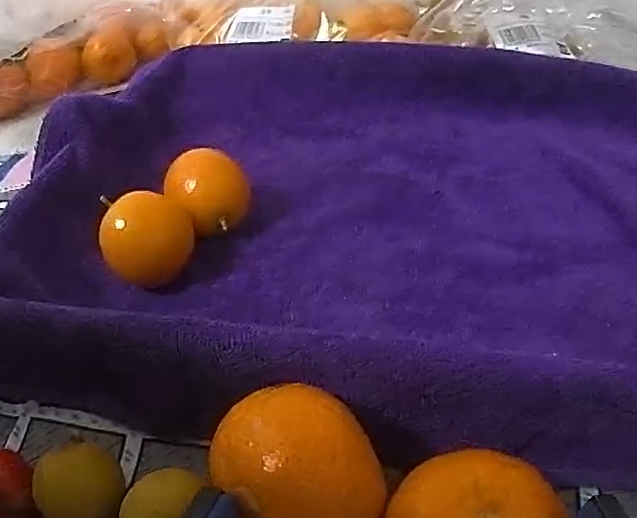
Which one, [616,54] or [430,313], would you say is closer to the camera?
[430,313]

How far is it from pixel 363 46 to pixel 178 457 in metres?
0.221

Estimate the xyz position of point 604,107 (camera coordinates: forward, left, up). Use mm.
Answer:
(264, -139, 80)

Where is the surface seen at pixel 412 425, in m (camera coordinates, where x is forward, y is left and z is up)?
(0.136, -0.022, -0.040)

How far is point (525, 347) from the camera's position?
16.9 cm

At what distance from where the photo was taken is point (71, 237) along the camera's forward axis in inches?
8.58

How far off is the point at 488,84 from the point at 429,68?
0.031 metres

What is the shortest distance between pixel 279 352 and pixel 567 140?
0.644 feet

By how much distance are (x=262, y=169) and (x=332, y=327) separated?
103mm

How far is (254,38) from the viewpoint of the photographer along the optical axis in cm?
35.0

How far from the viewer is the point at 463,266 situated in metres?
0.199

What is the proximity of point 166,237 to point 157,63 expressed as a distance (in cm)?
15.0

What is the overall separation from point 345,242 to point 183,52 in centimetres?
16.8

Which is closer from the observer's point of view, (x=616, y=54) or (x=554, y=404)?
(x=554, y=404)

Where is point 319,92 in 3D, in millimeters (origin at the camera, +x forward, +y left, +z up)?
(295, 1, 85)

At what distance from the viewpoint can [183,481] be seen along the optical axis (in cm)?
12.9

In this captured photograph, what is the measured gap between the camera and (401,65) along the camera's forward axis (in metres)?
0.287

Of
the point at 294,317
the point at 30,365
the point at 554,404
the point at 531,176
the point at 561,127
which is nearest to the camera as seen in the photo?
the point at 554,404

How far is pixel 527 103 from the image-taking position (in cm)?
27.6

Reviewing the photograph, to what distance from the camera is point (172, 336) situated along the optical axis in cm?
14.4

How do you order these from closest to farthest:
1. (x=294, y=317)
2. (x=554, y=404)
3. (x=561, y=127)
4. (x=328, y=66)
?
(x=554, y=404)
(x=294, y=317)
(x=561, y=127)
(x=328, y=66)

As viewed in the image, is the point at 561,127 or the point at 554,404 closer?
the point at 554,404

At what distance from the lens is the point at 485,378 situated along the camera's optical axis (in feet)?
0.413
